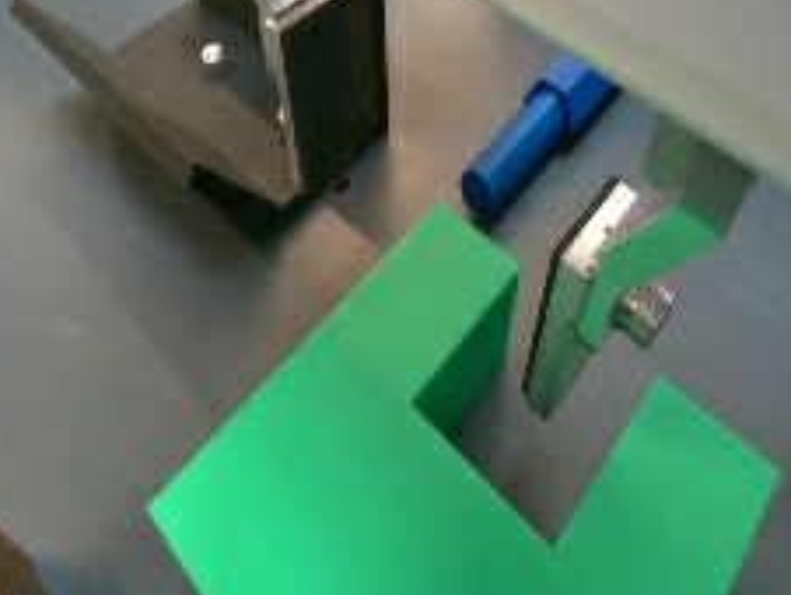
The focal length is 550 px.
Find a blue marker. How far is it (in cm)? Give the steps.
Pixel: (568, 92)
Edge pixels: (512, 123), (549, 156)
Size in the image = sqrt((549 - 512)^2 + (156 - 123)^2) = 50 px
Physical size ≈ 1.7 cm
Distance = focal length * physical size / size in the image = 550 * 1.7 / 50 = 18.7 cm
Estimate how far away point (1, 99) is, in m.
0.243
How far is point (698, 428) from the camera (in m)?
0.125
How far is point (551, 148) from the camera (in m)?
0.215
